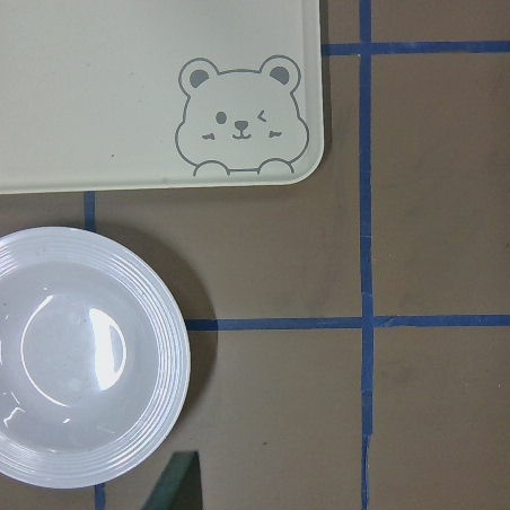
Prompt: The gripper stays where it is. In which sideways direction in the picture should the white round plate located at (x=73, y=352) be moved to line up with it?
Response: right

Prompt: With the gripper fixed, is moving the tray located at (x=86, y=95) to the right what it would take to align them?
Response: yes

Prompt: down or up in the image to bring the gripper closer to the tray located at (x=86, y=95)?
Response: up

